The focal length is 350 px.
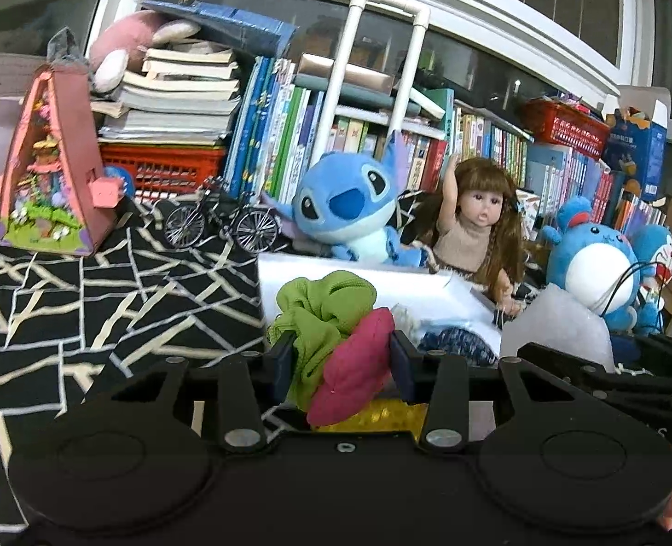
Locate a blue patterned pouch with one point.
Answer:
(458, 340)

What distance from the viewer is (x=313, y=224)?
1.534 feet

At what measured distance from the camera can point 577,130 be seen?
602 mm

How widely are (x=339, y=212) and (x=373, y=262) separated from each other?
0.093 m

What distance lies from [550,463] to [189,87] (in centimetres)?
54.4

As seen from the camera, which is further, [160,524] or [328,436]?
[328,436]

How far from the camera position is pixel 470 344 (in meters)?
0.331

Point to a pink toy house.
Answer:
(49, 177)

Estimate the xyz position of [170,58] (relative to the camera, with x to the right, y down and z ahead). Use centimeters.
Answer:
(-27.1, -34.1, 42.7)

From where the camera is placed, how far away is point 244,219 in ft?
1.633

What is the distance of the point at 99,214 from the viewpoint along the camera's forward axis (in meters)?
0.393

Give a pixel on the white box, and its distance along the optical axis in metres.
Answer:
(408, 287), 0.487 metres

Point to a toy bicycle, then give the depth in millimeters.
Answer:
[219, 225], 493 millimeters

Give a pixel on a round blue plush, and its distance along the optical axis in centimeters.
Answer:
[587, 264], 49.4 centimeters

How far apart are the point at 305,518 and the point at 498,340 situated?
41.4cm

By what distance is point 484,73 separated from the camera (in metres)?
0.749

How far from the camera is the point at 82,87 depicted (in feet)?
1.072

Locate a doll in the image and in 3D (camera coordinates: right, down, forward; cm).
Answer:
(477, 228), at (22.4, -7.0, 51.2)

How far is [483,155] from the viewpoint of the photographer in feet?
2.051

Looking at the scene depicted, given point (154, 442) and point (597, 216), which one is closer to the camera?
point (154, 442)

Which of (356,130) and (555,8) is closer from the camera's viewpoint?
(356,130)

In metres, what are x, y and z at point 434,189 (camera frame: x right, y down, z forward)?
(0.174, -0.146, 0.576)

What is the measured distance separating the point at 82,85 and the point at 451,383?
0.538m
